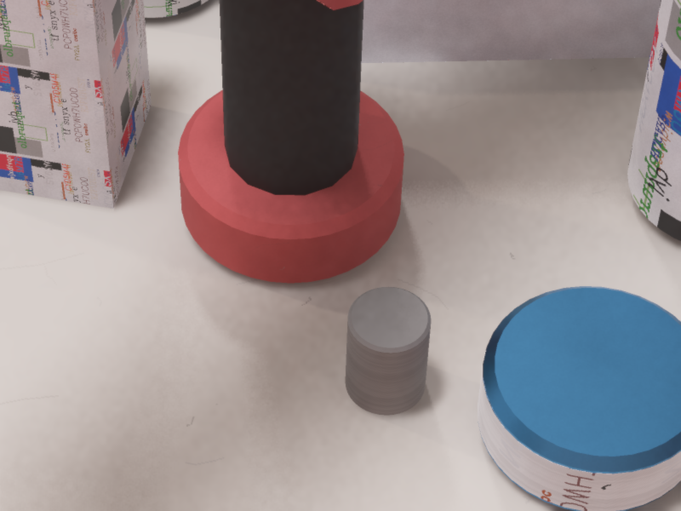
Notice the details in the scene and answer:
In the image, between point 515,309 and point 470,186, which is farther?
point 470,186

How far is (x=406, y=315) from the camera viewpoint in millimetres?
730

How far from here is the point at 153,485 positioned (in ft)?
2.392

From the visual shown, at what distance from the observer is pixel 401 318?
2.390 feet

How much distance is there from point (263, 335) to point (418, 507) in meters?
0.098

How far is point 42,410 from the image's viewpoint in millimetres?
750

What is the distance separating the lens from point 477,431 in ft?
2.454

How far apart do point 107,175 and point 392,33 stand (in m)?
0.147

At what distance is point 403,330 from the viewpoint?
0.725 metres

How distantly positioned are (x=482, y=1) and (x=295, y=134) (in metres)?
0.141

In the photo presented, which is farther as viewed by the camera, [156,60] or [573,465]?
[156,60]

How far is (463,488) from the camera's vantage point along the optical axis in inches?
28.79

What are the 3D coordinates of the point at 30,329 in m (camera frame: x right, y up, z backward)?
(-0.122, -0.029, -0.775)

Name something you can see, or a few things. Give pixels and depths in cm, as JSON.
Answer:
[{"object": "can", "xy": [585, 399], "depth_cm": 71.5}]

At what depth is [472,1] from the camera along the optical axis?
848 millimetres

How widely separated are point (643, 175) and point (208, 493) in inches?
8.75

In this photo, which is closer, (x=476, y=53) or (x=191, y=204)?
(x=191, y=204)

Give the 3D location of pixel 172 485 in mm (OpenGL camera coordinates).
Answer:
(-62, -85, -729)
